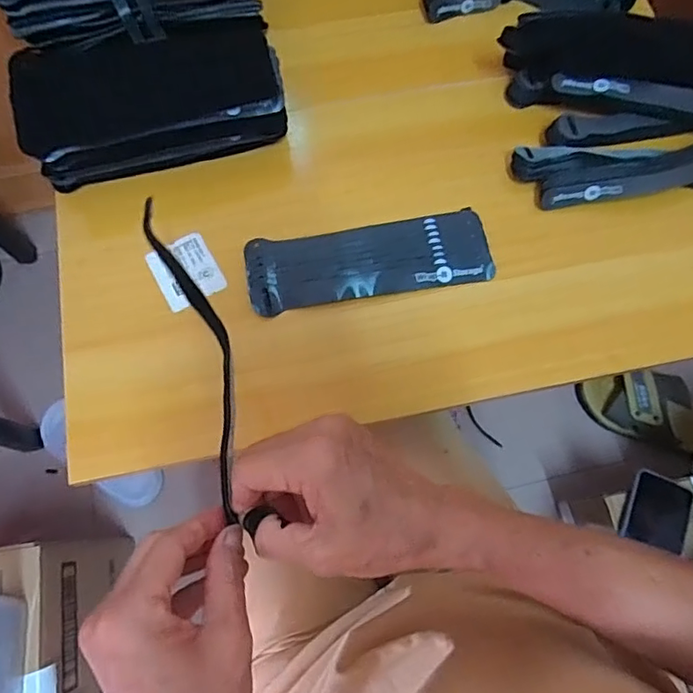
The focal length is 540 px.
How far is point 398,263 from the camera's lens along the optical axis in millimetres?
448

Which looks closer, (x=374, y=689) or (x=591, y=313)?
(x=374, y=689)

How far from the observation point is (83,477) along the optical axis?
1.313ft

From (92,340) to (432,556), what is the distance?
320 mm

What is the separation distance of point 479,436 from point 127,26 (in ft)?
2.42

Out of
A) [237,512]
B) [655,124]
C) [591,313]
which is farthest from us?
[655,124]

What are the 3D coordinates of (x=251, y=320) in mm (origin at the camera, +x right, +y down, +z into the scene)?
(-76, -21, 431)

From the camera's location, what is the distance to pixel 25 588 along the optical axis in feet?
1.84

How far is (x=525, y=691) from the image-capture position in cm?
26.8

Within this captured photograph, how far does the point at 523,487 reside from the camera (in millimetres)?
886

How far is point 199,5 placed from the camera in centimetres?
48.1

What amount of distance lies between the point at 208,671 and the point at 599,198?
44.7cm

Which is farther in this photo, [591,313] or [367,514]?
[591,313]

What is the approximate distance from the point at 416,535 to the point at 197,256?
0.30 meters

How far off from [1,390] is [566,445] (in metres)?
0.97

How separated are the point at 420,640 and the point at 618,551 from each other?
0.453 ft

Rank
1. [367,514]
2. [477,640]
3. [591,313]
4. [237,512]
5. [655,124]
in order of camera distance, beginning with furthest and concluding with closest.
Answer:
1. [655,124]
2. [591,313]
3. [477,640]
4. [237,512]
5. [367,514]

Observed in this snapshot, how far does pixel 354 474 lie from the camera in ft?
0.82

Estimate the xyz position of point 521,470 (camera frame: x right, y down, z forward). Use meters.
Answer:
(0.288, 0.204, 0.893)

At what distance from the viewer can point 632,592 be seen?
278mm

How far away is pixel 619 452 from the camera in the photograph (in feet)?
2.93

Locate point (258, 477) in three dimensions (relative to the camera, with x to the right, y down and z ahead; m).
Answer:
(-0.042, 0.062, 0.257)

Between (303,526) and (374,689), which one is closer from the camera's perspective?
(303,526)
